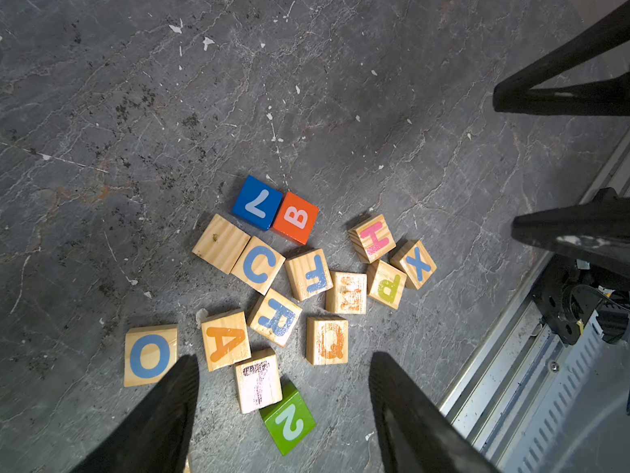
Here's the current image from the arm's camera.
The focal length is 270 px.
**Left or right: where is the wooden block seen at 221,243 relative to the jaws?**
left

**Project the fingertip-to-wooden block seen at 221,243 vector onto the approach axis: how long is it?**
99mm

